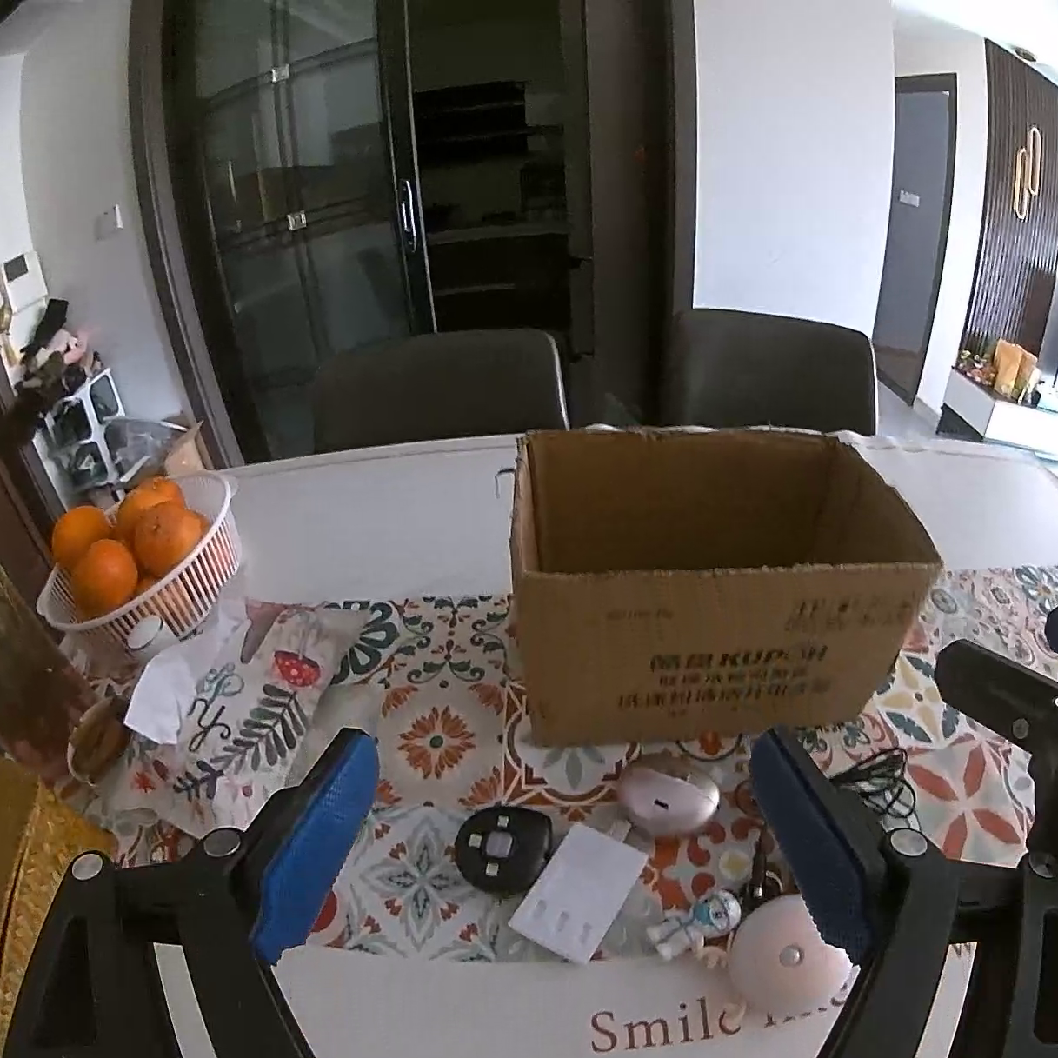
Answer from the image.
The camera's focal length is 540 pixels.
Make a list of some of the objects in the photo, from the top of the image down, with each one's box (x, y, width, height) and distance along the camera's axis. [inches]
black chair: [661, 309, 217, 126], 31.1 in
black chair: [313, 329, 256, 123], 26.7 in
brown cardboard box: [511, 429, 430, 316], 9.3 in
white plastic basket: [37, 472, 205, 186], 16.0 in
orange fruit: [116, 477, 68, 68], 16.2 in
orange fruit: [133, 502, 76, 74], 14.8 in
pink oval device: [616, 753, 105, 85], 11.3 in
black round device: [455, 806, 98, 89], 10.6 in
white rectangular device: [509, 824, 139, 140], 10.2 in
small toy figurine: [646, 890, 96, 71], 9.3 in
pink oval device: [729, 895, 123, 121], 8.1 in

